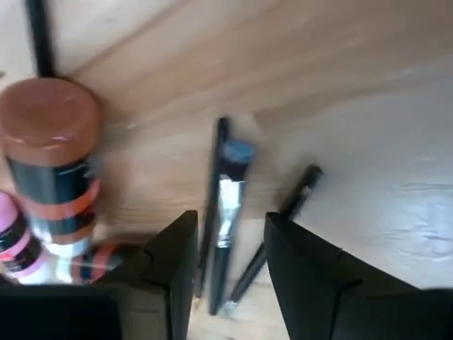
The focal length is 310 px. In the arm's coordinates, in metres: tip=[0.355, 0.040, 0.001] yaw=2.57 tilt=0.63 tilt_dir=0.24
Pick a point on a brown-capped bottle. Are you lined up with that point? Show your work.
Brown-capped bottle: pixel (50, 161)
Where the gripper would land, going straight down: (240, 208)
Error right in the image ≈ -0.059 m
Error up in the image ≈ 0.021 m
Image right, in the arm's axes = (cos(yaw), sin(yaw)) = (cos(2.57), sin(2.57)) = (-0.841, 0.541)
Image up, in the arm's axes = (-sin(yaw), cos(yaw)) = (-0.541, -0.841)
Move = error right × image right + error up × image up = -0.059 × (-0.841, 0.541) + 0.021 × (-0.541, -0.841) = (0.038, -0.050) m
New position = tip + move = (0.355, 0.040) + (0.038, -0.050) = (0.393, -0.010) m
Length of the move = √(0.038² + (-0.050)²) = 0.063 m
Lined up (within 0.02 m)? 0.063 ≥ 0.02, so no
